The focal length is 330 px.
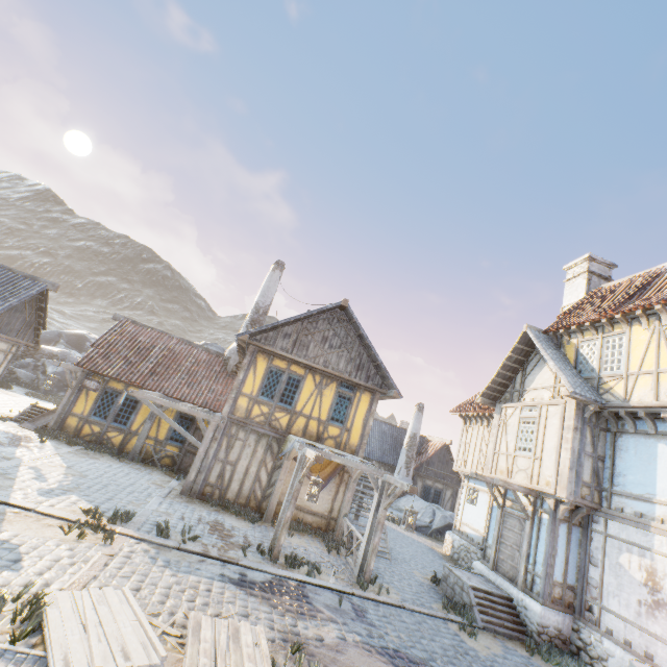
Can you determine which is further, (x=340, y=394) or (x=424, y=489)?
(x=424, y=489)

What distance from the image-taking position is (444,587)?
36.4 feet

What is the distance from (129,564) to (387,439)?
22167 millimetres

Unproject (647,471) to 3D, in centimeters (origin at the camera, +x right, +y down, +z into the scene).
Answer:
(864, 380, 917)

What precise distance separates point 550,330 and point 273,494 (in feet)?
40.1

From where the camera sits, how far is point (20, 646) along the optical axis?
4059 millimetres

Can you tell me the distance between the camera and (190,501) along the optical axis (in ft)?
37.5

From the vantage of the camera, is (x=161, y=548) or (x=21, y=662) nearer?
(x=21, y=662)

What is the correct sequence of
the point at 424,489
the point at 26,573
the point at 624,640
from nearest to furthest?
the point at 26,573
the point at 624,640
the point at 424,489

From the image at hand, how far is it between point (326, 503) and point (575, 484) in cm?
838

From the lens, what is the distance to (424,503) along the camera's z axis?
72.1 ft

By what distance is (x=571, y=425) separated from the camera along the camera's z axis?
34.5 feet

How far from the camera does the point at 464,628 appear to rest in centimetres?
864

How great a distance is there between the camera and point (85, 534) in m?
6.88

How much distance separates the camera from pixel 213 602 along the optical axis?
624 centimetres

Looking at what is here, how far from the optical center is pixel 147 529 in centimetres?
828

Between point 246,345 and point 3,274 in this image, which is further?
point 3,274

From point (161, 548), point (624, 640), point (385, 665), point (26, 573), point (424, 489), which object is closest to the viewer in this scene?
point (26, 573)

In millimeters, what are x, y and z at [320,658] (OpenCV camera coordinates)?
(-224, 5571, 5723)

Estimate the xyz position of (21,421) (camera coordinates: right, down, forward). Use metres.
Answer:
(-12.88, 3.63, 13.77)

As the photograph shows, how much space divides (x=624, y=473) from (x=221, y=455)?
12944 mm

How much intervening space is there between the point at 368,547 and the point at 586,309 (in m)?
11.8

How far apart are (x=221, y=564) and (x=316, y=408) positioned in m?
6.60
